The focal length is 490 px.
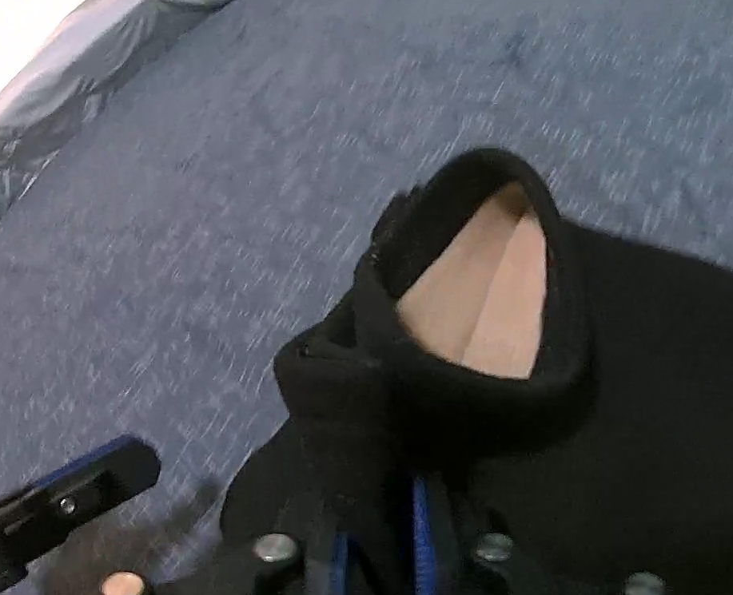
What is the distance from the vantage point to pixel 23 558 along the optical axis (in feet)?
0.368

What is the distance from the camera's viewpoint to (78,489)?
0.466 ft

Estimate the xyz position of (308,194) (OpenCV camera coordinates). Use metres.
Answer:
(-0.038, -0.068, 0.319)

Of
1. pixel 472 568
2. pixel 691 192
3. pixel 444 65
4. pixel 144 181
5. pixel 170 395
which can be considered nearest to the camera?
pixel 472 568

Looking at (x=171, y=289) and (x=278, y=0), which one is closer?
(x=171, y=289)

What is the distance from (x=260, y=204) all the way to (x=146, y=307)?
106mm

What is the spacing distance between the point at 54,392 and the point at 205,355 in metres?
0.151

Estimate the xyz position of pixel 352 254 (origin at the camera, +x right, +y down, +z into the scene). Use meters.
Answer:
(-0.007, -0.024, 0.270)

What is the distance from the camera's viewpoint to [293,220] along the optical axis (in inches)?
12.09

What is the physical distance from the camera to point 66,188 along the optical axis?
0.531 m

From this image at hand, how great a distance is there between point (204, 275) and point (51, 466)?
0.559ft

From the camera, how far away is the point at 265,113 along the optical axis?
41.4 centimetres

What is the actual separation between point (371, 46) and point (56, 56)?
0.596m

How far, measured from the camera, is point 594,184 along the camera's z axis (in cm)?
23.6

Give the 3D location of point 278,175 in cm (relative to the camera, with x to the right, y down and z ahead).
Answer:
(-6.3, -8.8, 34.4)

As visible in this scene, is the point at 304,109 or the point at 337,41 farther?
the point at 337,41

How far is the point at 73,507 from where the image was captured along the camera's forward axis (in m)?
0.140

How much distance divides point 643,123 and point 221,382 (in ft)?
0.942

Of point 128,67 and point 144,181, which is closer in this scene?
point 144,181

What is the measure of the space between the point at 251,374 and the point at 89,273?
0.760 feet

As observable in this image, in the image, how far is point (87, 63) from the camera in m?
0.650

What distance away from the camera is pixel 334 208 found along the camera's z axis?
29.9 cm

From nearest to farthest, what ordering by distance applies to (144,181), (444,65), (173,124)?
(444,65)
(144,181)
(173,124)
